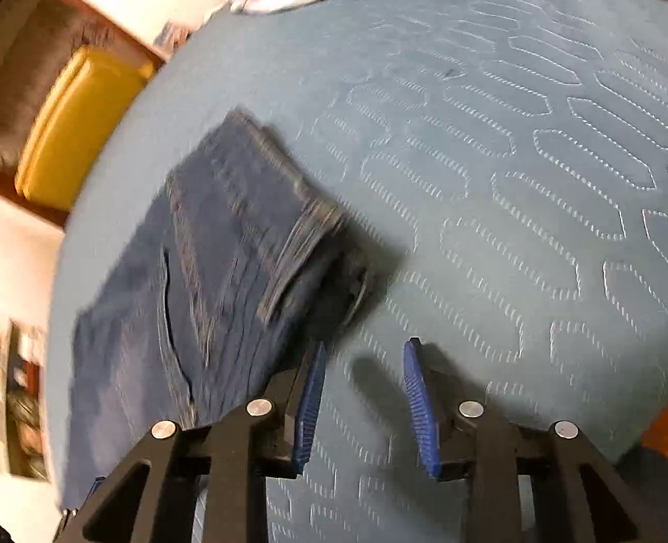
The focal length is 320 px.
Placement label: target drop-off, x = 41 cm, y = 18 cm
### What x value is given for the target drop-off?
41 cm

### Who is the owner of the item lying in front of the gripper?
The photo cannot show that.

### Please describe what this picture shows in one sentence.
A gripper with two black jaws and blue fingertip pads is open near a folded dark blue denim item lying on a blue-grey surface with a stitched wavy pattern.

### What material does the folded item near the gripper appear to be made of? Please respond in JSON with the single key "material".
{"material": "denim"}

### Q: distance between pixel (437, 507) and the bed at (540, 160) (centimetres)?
About 15.9 centimetres, straight-line.

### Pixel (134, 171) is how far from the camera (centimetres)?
Approximately 50.1 centimetres.

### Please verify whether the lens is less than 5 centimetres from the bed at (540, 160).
no

